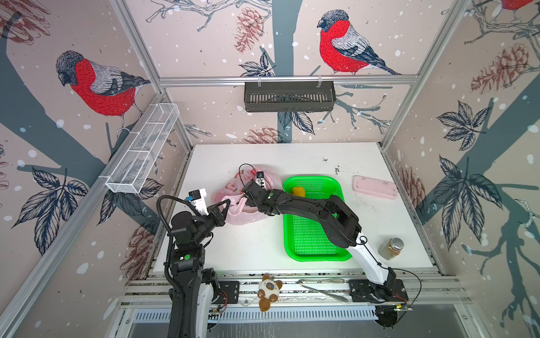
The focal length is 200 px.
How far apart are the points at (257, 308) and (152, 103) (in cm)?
94.5
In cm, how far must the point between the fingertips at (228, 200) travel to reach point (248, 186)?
9.7
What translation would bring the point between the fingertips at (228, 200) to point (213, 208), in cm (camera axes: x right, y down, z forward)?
-2.6, 0.8, -9.8
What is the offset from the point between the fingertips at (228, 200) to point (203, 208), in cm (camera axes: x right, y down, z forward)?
-6.4, 1.1, -8.5
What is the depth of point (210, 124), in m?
1.18
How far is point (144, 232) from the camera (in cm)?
86.7
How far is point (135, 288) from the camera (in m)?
0.77
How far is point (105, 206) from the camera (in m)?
0.69
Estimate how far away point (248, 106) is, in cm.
92.8
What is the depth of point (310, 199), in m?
0.62
